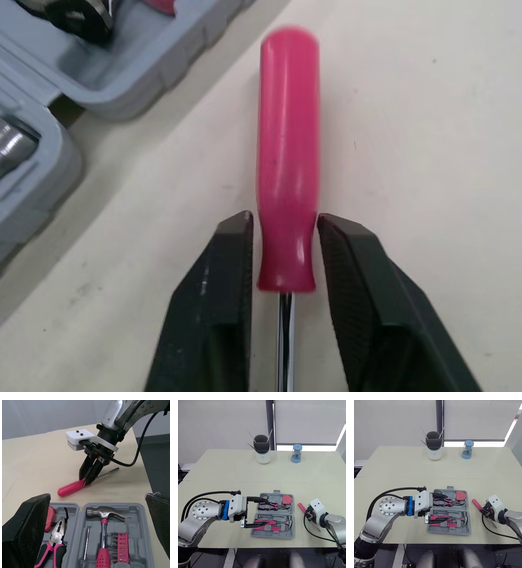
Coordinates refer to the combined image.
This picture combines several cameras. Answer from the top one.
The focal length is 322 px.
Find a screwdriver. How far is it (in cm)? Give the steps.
Location: (287, 163)
Edge pixels: (259, 209), (316, 209)
Apparent size = 316 - 259 = 57 px
Actual size ~ 1.9 cm
Depth = focal length * actual size / apparent size = 322 * 1.9 / 57 = 10.7 cm
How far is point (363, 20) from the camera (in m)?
0.133
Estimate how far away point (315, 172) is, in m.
0.104
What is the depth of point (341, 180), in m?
0.114
